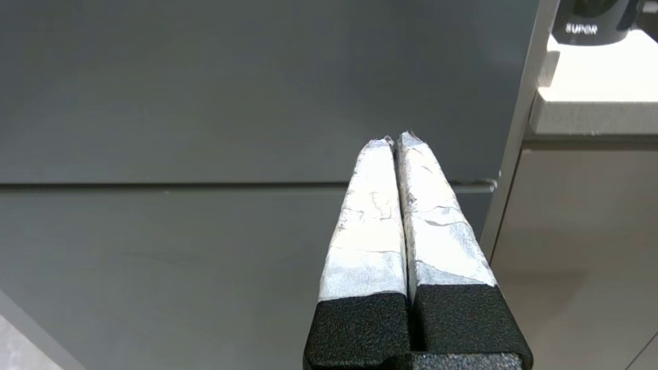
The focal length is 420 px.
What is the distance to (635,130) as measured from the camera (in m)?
0.412

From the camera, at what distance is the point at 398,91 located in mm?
322

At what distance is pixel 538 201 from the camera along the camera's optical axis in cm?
50.7

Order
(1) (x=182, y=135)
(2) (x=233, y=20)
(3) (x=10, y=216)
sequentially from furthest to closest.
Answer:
(3) (x=10, y=216)
(1) (x=182, y=135)
(2) (x=233, y=20)

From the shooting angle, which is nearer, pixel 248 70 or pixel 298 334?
pixel 248 70

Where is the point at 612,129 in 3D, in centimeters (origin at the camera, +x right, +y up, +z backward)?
(29.8, 5.8, -41.4)

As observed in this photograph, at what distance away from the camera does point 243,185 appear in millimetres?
398

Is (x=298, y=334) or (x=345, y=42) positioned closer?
(x=345, y=42)

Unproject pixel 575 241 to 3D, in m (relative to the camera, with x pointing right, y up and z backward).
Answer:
(0.342, -0.079, -0.555)

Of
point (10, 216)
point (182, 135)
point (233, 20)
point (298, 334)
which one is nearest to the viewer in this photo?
point (233, 20)

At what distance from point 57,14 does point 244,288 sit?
33.8 cm

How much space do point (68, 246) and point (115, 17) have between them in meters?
0.291

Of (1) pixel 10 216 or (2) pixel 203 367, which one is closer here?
(1) pixel 10 216

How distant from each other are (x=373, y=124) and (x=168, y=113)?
0.546 ft

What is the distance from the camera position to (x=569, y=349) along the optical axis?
759 millimetres

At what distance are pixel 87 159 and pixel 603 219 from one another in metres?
0.595

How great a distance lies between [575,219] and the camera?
20.71 inches

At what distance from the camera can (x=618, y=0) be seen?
439mm

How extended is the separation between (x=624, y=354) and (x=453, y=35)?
31.40 inches

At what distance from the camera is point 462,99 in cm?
32.5

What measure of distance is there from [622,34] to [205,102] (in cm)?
48.4

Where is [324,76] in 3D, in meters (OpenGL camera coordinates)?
(-0.003, 0.082, -0.316)

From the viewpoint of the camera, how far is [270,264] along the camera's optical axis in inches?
18.75
